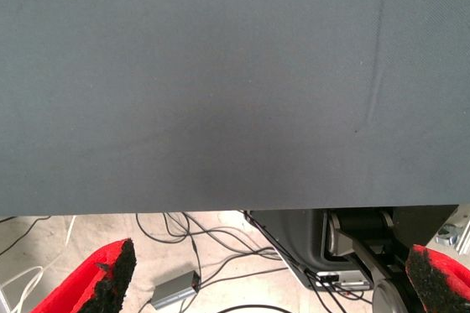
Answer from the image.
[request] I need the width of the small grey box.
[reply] 0.10m, roughly.
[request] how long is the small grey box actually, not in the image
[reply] Estimated 0.23m.
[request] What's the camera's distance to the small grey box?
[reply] Somewhere near 1.41m.
